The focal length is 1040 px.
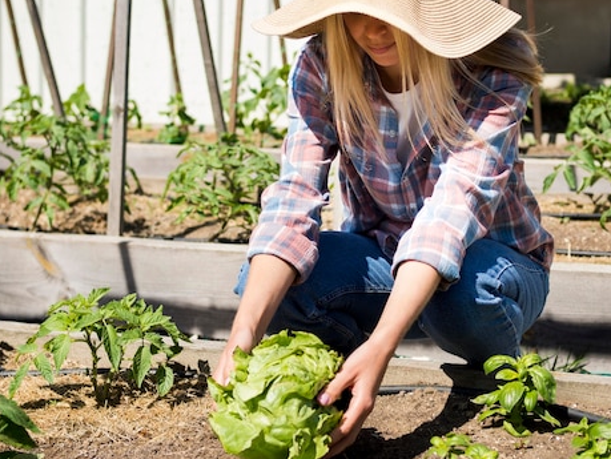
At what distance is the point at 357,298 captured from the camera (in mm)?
2554

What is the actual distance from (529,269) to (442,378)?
347 millimetres

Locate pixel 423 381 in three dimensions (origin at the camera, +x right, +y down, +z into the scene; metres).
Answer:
(0.29, 0.37, 2.59)

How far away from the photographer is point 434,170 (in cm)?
239

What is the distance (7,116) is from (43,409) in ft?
19.1

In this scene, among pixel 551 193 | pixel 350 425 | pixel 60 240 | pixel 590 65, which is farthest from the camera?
pixel 590 65

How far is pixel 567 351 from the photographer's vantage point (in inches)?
118

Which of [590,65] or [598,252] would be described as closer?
[598,252]

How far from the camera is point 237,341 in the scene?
83.1 inches

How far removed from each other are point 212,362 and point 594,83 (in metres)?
9.58

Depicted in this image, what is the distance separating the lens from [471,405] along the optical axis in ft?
7.98

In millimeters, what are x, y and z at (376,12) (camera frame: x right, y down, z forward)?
(137, -421, 2015)

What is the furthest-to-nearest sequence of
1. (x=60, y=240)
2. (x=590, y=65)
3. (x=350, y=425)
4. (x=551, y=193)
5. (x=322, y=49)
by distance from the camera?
1. (x=590, y=65)
2. (x=551, y=193)
3. (x=60, y=240)
4. (x=322, y=49)
5. (x=350, y=425)

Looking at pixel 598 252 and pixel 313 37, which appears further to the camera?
pixel 598 252

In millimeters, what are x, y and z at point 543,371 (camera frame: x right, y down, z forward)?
(492, 294, 2161)

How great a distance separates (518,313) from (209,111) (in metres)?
5.30

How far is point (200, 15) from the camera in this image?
15.8 ft

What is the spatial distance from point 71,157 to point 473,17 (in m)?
2.55

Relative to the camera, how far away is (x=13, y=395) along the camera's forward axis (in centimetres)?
259

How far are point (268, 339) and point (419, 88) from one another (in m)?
0.65

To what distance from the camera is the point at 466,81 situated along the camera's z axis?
233cm

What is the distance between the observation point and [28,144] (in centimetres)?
566

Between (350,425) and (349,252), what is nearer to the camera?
(350,425)
